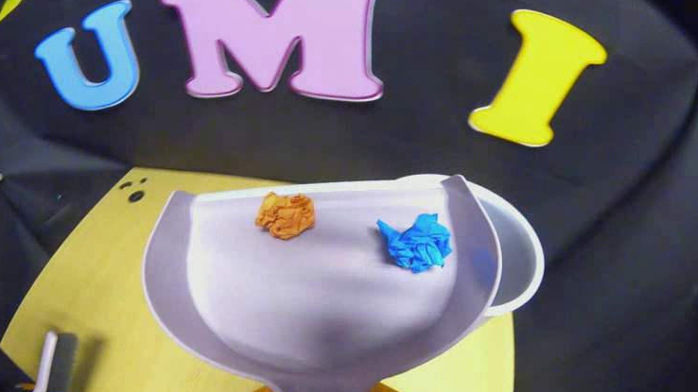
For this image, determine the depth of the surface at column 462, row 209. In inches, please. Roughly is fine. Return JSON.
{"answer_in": 7}
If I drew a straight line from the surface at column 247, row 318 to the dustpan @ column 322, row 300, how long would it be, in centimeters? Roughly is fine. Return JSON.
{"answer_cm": 4}
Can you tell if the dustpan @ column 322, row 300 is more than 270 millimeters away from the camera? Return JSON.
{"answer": false}
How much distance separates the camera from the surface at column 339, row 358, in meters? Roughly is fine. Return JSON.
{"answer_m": 0.13}
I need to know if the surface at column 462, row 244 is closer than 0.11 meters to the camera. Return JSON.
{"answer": false}
